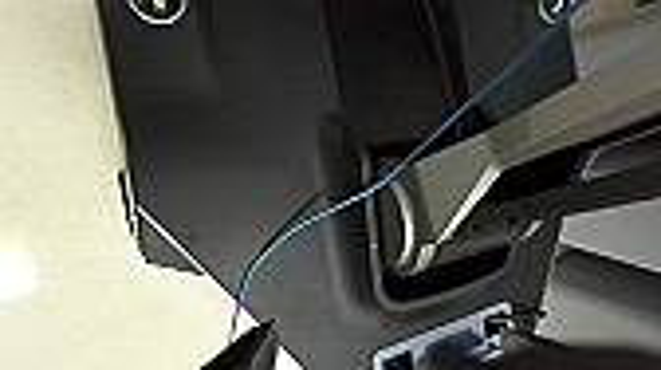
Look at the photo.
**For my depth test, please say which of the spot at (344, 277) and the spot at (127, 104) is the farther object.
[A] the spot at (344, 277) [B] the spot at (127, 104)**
[A] the spot at (344, 277)

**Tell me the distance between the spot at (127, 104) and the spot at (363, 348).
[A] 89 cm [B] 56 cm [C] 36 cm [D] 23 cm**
[C] 36 cm

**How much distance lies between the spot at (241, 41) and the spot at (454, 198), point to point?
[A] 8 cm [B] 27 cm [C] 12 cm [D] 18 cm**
[B] 27 cm

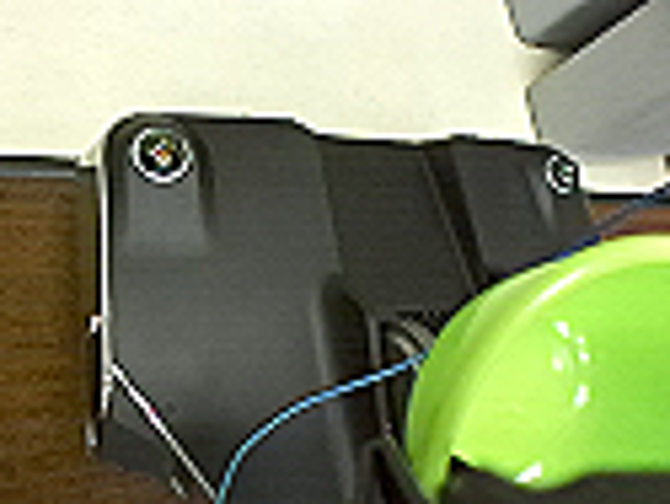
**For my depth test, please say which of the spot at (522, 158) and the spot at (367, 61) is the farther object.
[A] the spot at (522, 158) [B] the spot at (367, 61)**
[B] the spot at (367, 61)

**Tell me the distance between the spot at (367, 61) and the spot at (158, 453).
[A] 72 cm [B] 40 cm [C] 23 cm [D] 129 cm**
[A] 72 cm

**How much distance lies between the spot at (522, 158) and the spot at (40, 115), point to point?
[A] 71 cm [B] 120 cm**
[A] 71 cm

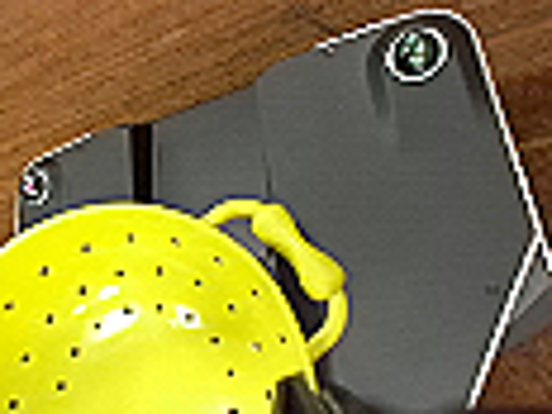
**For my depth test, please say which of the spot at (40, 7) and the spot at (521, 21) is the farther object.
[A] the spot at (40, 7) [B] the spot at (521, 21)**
[A] the spot at (40, 7)

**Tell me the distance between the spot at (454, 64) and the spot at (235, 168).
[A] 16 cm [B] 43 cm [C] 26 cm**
[C] 26 cm

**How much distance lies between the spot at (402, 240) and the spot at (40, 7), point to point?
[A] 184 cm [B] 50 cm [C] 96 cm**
[C] 96 cm

